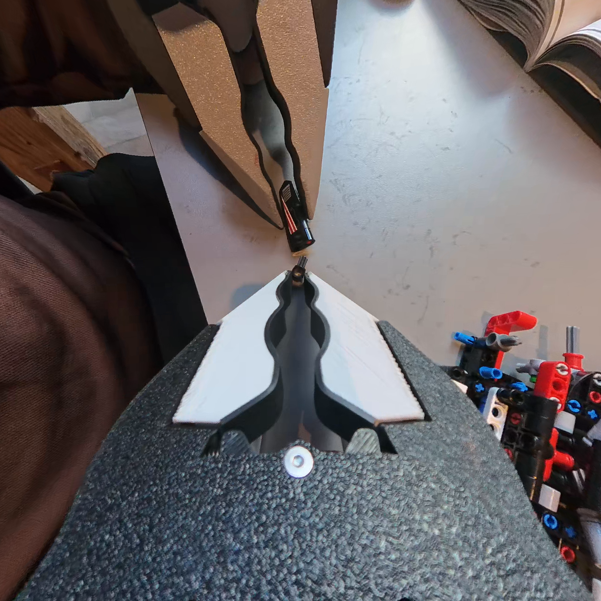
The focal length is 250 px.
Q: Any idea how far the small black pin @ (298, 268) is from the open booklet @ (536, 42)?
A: 23.5 centimeters.
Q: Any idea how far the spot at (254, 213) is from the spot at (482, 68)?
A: 21.0 centimeters.
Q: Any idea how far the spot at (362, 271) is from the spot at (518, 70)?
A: 20.5 centimeters.
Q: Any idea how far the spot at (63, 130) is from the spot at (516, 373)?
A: 111.1 centimeters.
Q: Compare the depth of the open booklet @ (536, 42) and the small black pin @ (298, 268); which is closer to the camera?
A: The small black pin.
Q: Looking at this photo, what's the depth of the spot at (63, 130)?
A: 71.7 centimeters.
